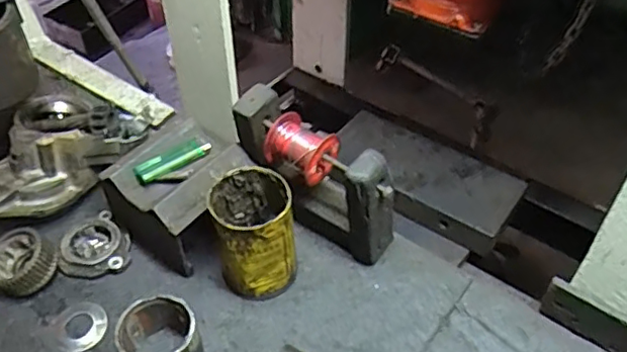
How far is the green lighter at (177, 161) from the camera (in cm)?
60.9
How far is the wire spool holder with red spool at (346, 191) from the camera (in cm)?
60.4
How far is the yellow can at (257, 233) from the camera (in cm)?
58.1
